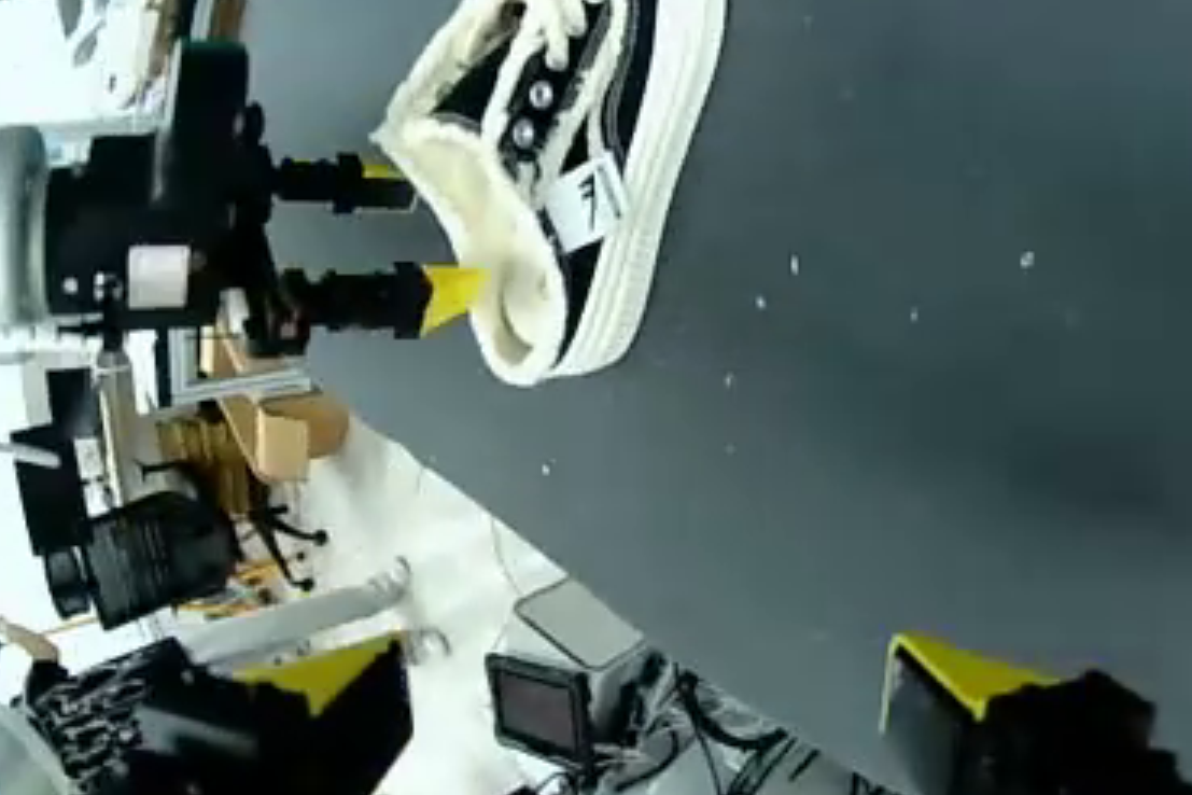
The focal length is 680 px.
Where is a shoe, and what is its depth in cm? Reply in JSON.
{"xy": [541, 121], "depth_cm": 25.0}
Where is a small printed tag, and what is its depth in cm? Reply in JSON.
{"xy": [583, 208], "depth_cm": 27.6}
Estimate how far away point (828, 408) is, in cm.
27.6
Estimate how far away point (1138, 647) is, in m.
0.20
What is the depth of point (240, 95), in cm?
19.5
